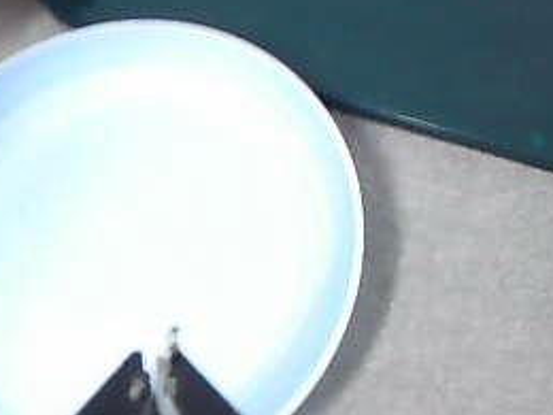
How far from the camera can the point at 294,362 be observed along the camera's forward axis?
0.35 meters

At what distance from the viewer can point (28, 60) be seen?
398mm

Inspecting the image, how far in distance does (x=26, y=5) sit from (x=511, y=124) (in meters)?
0.23

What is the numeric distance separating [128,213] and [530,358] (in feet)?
0.54

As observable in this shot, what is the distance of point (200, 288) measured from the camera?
37.9 cm

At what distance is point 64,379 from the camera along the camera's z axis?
0.37m

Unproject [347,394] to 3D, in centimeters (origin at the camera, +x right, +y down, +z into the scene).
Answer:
(2.5, 6.8, 35.6)

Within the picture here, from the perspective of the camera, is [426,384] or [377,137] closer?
[426,384]

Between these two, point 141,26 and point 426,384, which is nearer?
point 426,384

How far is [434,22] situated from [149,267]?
15.5 cm

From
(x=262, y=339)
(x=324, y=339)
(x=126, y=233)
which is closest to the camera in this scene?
(x=324, y=339)

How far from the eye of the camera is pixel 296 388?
33.4 centimetres

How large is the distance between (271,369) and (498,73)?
0.15m

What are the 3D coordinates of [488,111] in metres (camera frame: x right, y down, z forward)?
(0.082, -0.037, 0.387)

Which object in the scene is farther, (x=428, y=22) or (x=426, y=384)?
(x=428, y=22)

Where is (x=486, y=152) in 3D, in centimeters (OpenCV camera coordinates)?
(8.0, -2.1, 38.3)

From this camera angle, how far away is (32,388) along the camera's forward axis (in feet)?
1.23

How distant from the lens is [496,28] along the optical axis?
15.76 inches

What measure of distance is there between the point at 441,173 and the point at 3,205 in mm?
184

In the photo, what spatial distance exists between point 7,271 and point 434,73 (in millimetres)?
194

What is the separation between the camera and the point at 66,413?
36.7cm

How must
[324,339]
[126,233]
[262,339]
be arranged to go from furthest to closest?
[126,233]
[262,339]
[324,339]

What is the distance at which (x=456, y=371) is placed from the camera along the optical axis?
354 millimetres
